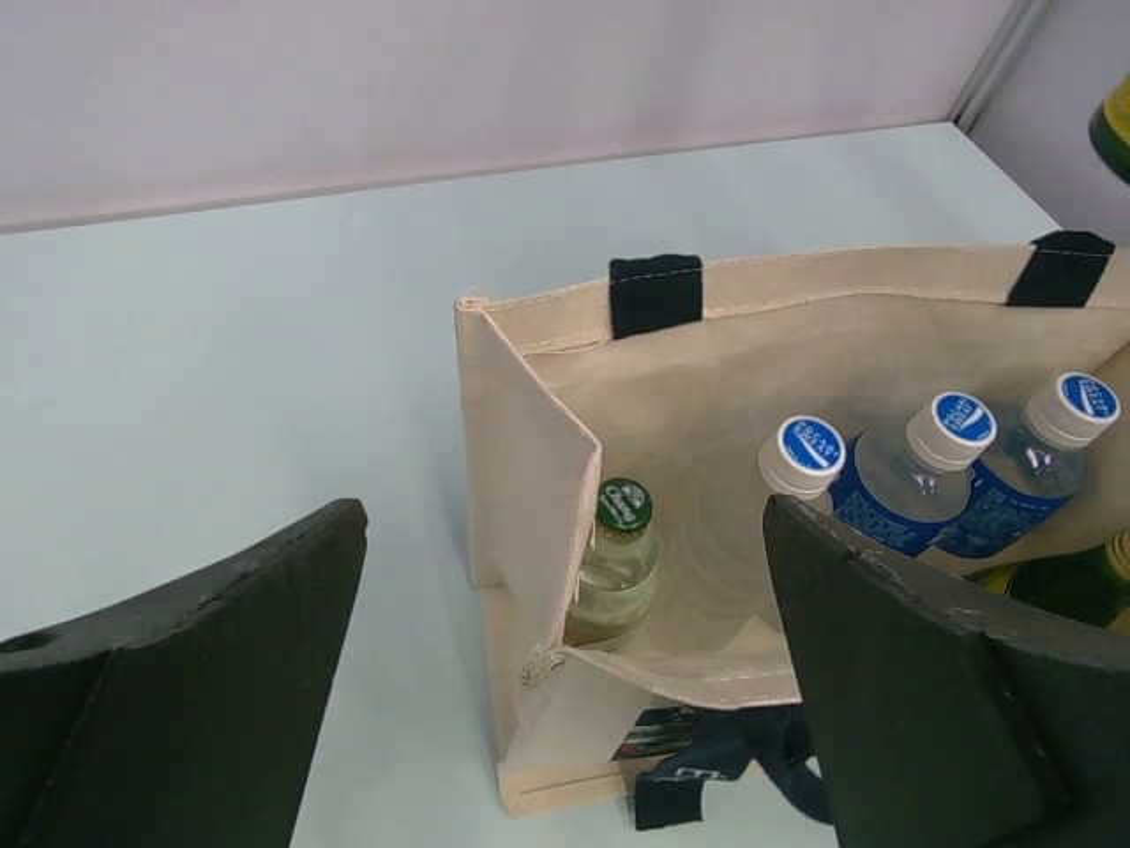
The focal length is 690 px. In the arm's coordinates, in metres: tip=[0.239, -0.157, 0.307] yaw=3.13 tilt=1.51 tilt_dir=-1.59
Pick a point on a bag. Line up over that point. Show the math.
Bag: pixel (648, 370)
Going straight down, the gripper lands at: (513, 761)
Offset right in the picture ~ 0.045 m
Offset up in the picture ~ 0.118 m
Picture right, in the arm's axes = (cos(yaw), sin(yaw)) = (cos(3.13), sin(3.13)) = (-1.000, 0.012)
Picture up, in the arm's axes = (-sin(yaw), cos(yaw)) = (-0.012, -1.000)
Move = offset right * picture right + offset up * picture up = 0.045 * (-1.000, 0.012) + 0.118 * (-0.012, -1.000) = (-0.046, -0.117) m
New position = tip + move = (0.239, -0.157) + (-0.046, -0.117) = (0.193, -0.274) m
Distance to move = sqrt((-0.046)**2 + (-0.117)**2) = 0.126 m
Lined up before moving (within 0.02 m)? 0.126 >= 0.02, so no
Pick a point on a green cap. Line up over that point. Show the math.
Green cap: pixel (625, 507)
Going straight down, the gripper lands at: (513, 761)
Offset right in the picture ~ 0.040 m
Offset up in the picture ~ 0.074 m
Picture right, in the arm's axes = (cos(yaw), sin(yaw)) = (cos(3.13), sin(3.13)) = (-1.000, 0.012)
Picture up, in the arm's axes = (-sin(yaw), cos(yaw)) = (-0.012, -1.000)
Move = offset right * picture right + offset up * picture up = 0.040 * (-1.000, 0.012) + 0.074 * (-0.012, -1.000) = (-0.041, -0.074) m
New position = tip + move = (0.239, -0.157) + (-0.041, -0.074) = (0.198, -0.231) m
Distance to move = sqrt((-0.041)**2 + (-0.074)**2) = 0.085 m
Lined up before moving (within 0.02 m)? 0.085 >= 0.02, so no
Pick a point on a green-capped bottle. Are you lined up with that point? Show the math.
Green-capped bottle: pixel (618, 578)
Going straight down, the gripper lands at: (513, 761)
Offset right in the picture ~ 0.042 m
Offset up in the picture ~ 0.057 m
Picture right, in the arm's axes = (cos(yaw), sin(yaw)) = (cos(3.13), sin(3.13)) = (-1.000, 0.012)
Picture up, in the arm's axes = (-sin(yaw), cos(yaw)) = (-0.012, -1.000)
Move = offset right * picture right + offset up * picture up = 0.042 * (-1.000, 0.012) + 0.057 * (-0.012, -1.000) = (-0.043, -0.056) m
New position = tip + move = (0.239, -0.157) + (-0.043, -0.056) = (0.196, -0.213) m
Distance to move = sqrt((-0.043)**2 + (-0.056)**2) = 0.071 m
Lined up (within 0.02 m)? 0.071 >= 0.02, so no
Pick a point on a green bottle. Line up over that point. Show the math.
Green bottle: pixel (1084, 583)
Going straight down, the gripper lands at: (513, 761)
Offset right in the picture ~ 0.262 m
Offset up in the picture ~ 0.055 m
Picture right, in the arm's axes = (cos(yaw), sin(yaw)) = (cos(3.13), sin(3.13)) = (-1.000, 0.012)
Picture up, in the arm's axes = (-sin(yaw), cos(yaw)) = (-0.012, -1.000)
Move = offset right * picture right + offset up * picture up = 0.262 * (-1.000, 0.012) + 0.055 * (-0.012, -1.000) = (-0.263, -0.052) m
New position = tip + move = (0.239, -0.157) + (-0.263, -0.052) = (-0.024, -0.209) m
Distance to move = sqrt((-0.263)**2 + (-0.052)**2) = 0.268 m
Lined up before moving (within 0.02 m)? 0.268 >= 0.02, so no
